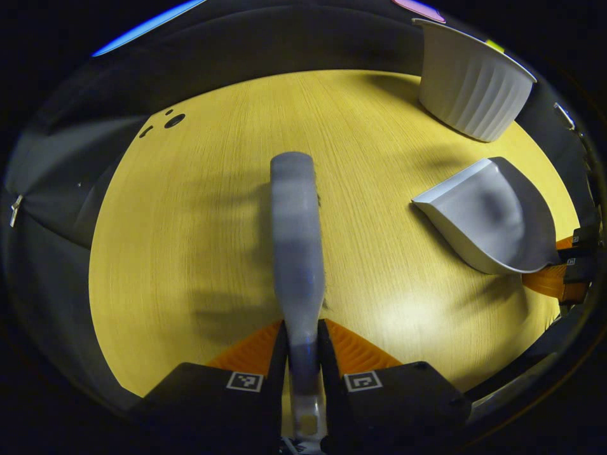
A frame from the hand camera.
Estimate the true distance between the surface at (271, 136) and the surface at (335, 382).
0.274 m
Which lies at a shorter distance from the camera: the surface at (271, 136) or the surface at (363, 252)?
the surface at (363, 252)
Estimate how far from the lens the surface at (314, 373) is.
0.089 m
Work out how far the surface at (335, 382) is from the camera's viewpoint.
0.063 m
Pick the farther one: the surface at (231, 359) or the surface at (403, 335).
the surface at (403, 335)
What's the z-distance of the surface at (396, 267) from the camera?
0.163 m
